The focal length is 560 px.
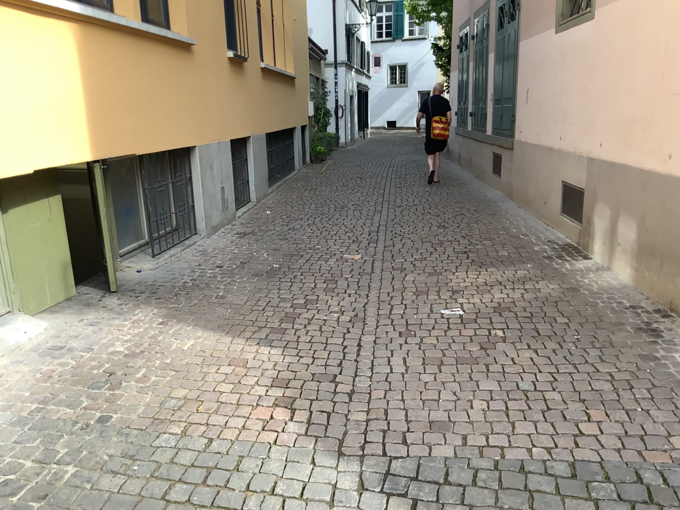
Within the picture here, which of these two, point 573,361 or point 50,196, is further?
point 50,196

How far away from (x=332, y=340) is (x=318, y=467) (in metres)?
1.35

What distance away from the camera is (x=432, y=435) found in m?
2.61

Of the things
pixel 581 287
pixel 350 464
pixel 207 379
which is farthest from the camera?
pixel 581 287

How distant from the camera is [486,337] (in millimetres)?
3617

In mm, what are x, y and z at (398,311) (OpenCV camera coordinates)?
(475, 411, 4176)

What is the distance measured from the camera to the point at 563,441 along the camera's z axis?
2500mm

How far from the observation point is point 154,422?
2689 millimetres

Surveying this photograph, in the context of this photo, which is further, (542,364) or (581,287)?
(581,287)

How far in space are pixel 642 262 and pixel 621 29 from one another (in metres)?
1.93

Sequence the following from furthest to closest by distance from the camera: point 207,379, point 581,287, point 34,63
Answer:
point 581,287
point 34,63
point 207,379

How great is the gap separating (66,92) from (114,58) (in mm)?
705

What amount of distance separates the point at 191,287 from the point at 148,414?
202 cm

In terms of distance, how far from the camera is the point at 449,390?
2.99m

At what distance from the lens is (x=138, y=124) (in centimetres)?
473

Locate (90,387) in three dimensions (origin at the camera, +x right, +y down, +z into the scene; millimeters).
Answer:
(-1289, 701, 2980)

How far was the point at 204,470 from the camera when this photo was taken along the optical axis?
7.70 ft

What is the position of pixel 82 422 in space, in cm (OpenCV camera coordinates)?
(-119, 79, 266)

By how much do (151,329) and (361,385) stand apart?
1561 millimetres

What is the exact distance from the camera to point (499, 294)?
4387 mm

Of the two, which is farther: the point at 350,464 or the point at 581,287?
the point at 581,287

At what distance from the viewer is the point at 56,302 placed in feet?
13.7

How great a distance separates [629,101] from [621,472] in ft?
10.7
